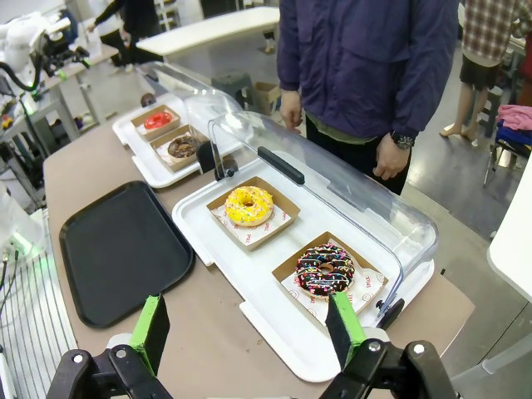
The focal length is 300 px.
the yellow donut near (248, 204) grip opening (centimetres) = 9.1
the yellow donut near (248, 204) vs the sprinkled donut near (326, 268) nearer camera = sprinkled donut
